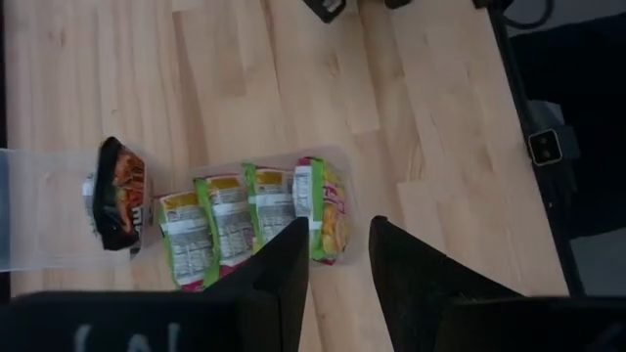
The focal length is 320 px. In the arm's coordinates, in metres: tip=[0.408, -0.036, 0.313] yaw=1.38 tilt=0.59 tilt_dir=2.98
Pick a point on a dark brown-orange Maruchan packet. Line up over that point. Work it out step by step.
Dark brown-orange Maruchan packet: at (120, 198)
Spot straight below the gripper: (331, 249)
Gap right in the image ≈ -0.216 m
Gap up in the image ≈ 0.052 m
Image right, in the arm's axes = (cos(yaw), sin(yaw)) = (cos(1.38), sin(1.38)) = (0.190, 0.982)
Image up, in the arm's axes = (-sin(yaw), cos(yaw)) = (-0.982, 0.190)
Move = gap right × image right + gap up × image up = -0.216 × (0.190, 0.982) + 0.052 × (-0.982, 0.190) = (-0.092, -0.202) m
Target = tip + move = (0.408, -0.036) + (-0.092, -0.202) = (0.316, -0.238) m
Distance to move = √((-0.092)² + (-0.202)²) = 0.222 m
Lined up before the move (within 0.02 m)? 0.222 ≥ 0.02, so no
